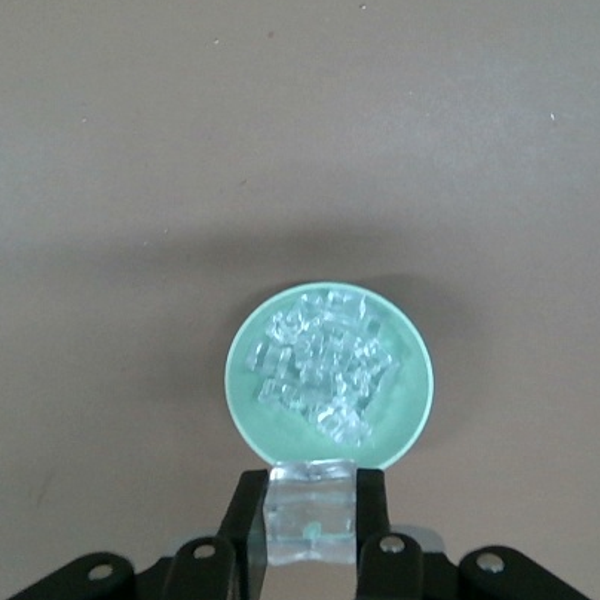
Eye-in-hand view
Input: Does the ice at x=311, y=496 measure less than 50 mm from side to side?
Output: Yes.
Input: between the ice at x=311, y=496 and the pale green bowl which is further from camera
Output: The pale green bowl.
